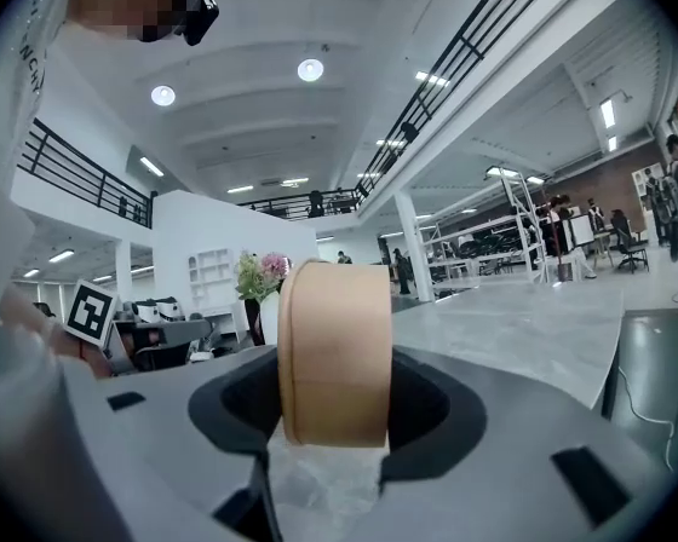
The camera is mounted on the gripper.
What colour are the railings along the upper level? The railings are black.
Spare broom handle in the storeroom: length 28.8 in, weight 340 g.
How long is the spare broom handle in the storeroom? 28.8 in
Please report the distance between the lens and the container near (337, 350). 0.10 meters
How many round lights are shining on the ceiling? Two
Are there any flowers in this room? Yes, there are.
